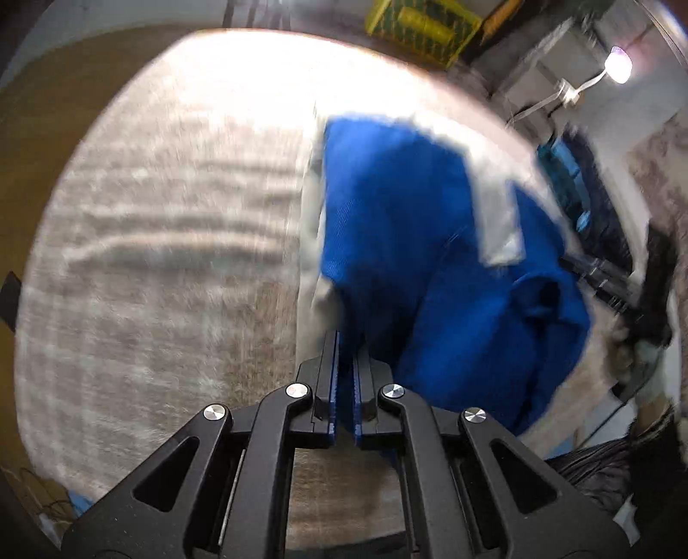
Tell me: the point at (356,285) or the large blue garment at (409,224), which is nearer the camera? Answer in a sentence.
Out of the point at (356,285) and the large blue garment at (409,224), closest to the camera is the point at (356,285).
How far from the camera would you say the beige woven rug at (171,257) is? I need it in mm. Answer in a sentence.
The distance from the camera to the beige woven rug at (171,257) is 158 mm.
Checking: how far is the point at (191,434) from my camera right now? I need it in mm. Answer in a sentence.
From the viewpoint of this photo, the point at (191,434) is 56 mm away.
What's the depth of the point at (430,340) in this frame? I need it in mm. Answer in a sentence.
The point at (430,340) sits 134 mm from the camera.
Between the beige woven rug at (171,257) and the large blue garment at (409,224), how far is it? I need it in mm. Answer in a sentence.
Measured in 3D, the distance from the large blue garment at (409,224) to the beige woven rug at (171,257) is 158 mm.
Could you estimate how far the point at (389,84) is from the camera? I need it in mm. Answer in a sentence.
From where the picture was taken, the point at (389,84) is about 328 mm away.
